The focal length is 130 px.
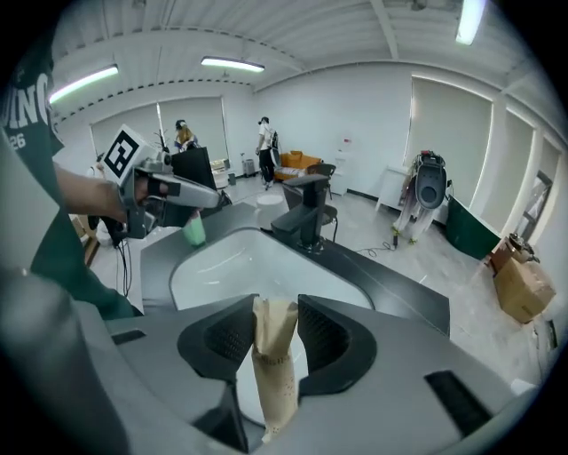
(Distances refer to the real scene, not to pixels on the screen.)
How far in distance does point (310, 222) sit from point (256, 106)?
16.235ft

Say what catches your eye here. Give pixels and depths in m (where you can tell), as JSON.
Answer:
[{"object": "tan paper-wrapped toothbrush", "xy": [272, 364]}, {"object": "green cup", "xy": [193, 232], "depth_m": 0.355}]

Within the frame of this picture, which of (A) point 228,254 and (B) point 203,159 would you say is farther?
(B) point 203,159

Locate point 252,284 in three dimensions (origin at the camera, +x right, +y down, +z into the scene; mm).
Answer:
(-67, 126, 292)

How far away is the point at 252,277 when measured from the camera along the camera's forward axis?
306mm

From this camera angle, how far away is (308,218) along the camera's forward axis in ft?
0.87

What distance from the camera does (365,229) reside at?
5.494 ft

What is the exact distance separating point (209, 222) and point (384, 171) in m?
2.96

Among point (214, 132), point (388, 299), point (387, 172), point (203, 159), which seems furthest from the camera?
point (214, 132)

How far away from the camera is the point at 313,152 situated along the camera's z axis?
9.628 ft

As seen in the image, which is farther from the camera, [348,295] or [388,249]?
[388,249]

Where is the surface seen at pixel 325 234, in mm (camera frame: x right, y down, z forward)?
(542, 57, 1642)

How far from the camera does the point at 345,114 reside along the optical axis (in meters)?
2.05

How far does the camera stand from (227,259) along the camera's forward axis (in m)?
0.35

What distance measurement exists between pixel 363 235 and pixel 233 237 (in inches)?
66.06

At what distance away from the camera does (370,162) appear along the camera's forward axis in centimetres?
220.1

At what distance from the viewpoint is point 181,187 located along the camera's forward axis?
0.16 m

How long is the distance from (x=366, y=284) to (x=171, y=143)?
172.98 inches
